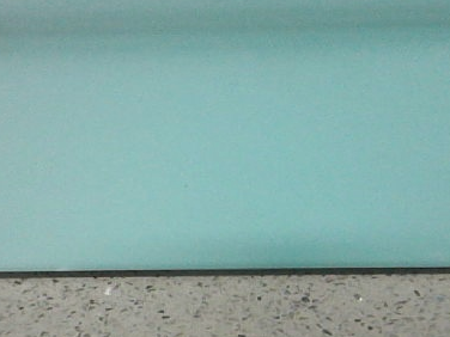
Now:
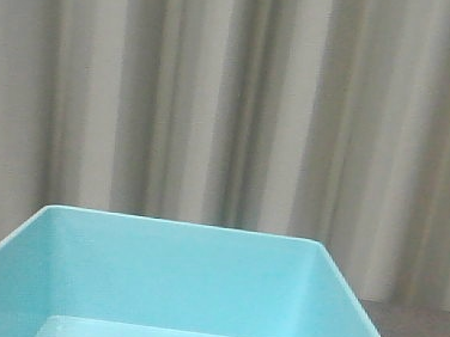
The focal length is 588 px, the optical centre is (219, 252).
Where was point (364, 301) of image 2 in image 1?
out of view
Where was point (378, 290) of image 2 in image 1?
out of view
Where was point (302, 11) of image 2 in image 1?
out of view
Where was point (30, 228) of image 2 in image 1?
out of view
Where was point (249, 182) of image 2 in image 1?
out of view
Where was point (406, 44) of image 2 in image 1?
out of view
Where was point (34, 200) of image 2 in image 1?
out of view
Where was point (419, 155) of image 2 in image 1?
out of view
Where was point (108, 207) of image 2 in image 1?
out of view
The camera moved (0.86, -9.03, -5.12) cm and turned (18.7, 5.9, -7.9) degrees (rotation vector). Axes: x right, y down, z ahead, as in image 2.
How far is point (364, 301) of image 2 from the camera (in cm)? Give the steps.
Same point in image 1: out of view, so can't triangulate
Estimated depth ≈ 68.3 cm
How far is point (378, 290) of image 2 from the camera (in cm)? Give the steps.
Same point in image 1: out of view, so can't triangulate
Estimated depth ≈ 69.9 cm
